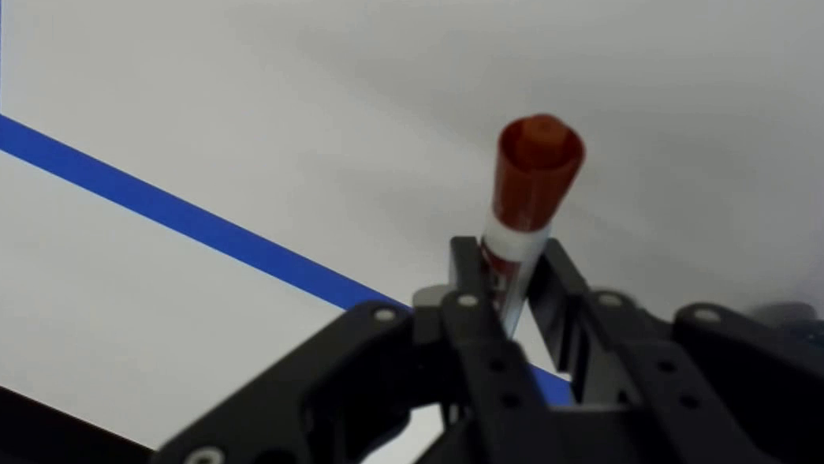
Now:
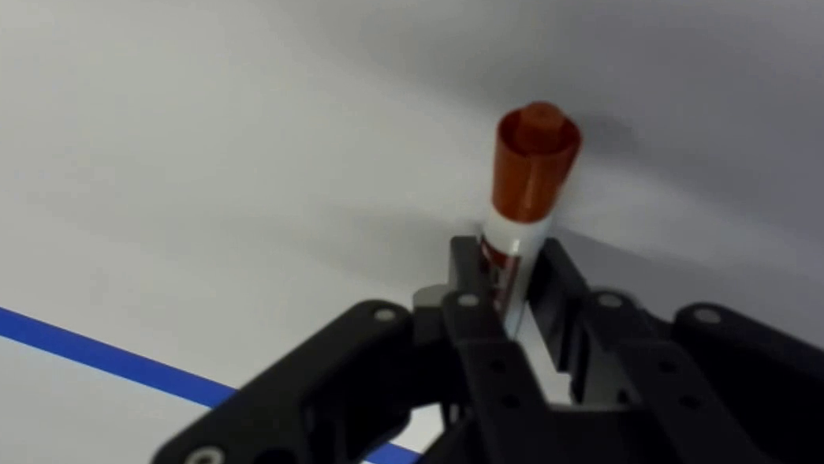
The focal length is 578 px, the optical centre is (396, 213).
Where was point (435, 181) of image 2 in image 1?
[422, 1]
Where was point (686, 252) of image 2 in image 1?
[613, 73]
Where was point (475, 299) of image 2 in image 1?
on the gripper
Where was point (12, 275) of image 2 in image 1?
[56, 96]
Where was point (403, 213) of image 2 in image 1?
[395, 33]
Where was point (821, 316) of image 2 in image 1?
[716, 138]
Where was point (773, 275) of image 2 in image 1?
[679, 97]
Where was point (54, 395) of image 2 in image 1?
[69, 235]
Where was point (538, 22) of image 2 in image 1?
out of view
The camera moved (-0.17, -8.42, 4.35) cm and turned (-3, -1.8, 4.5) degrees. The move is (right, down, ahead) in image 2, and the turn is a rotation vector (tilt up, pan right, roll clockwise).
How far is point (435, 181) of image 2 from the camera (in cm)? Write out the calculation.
Match in image 1: (422, 1)
Lens distortion: small
Without the rotation = (422, 1) rotated by (3, 1.8, -4.5) degrees = (423, -37)
Disparity in y = -37 - 181 = -218 px
Pixels from centre = -37 - 213 = -250 px
Depth = (focal length * move down - pixels from centre * move ahead) / disparity = (578 * (-8.42) - (-250) * 4.35) / (-218) = (-4866.76 - (-1087.5)) / (-218) = -3779.26 / (-218) = 17.3 cm
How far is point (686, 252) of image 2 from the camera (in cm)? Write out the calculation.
Match in image 1: (613, 73)
Lens distortion: small
Without the rotation = (613, 73) rotated by (3, 1.8, -4.5) degrees = (624, 21)
Disparity in y = 21 - 252 = -231 px
Pixels from centre = 21 - 213 = -192 px
Depth = (focal length * move down - pixels from centre * move ahead) / disparity = (578 * (-8.42) - (-192) * 4.35) / (-231) = (-4866.76 - (-835.2)) / (-231) = -4031.56 / (-231) = 17.5 cm
